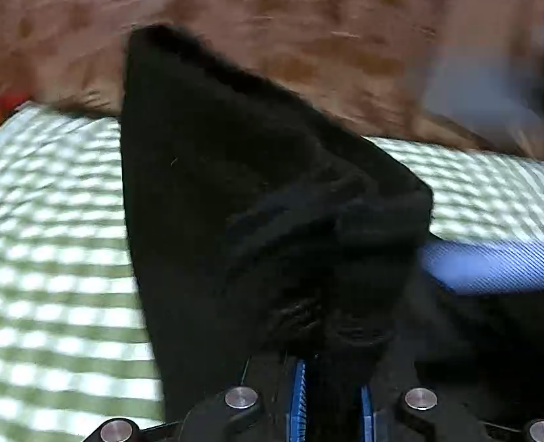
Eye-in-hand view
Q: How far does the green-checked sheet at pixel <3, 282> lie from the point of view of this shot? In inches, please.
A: Maybe 10.7 inches.
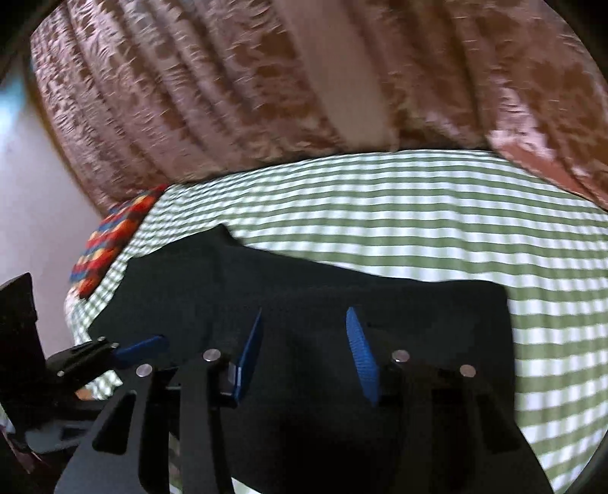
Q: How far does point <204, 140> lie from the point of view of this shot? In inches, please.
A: Maybe 17.4 inches.
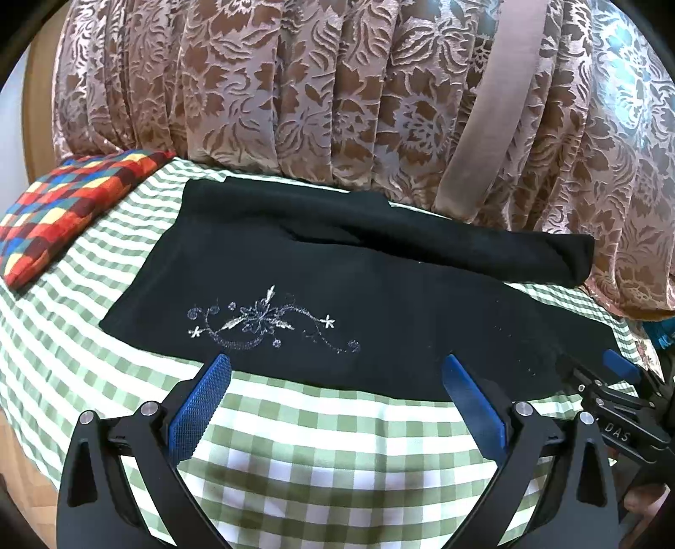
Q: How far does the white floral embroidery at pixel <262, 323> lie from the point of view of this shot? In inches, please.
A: Maybe 8.6 inches.
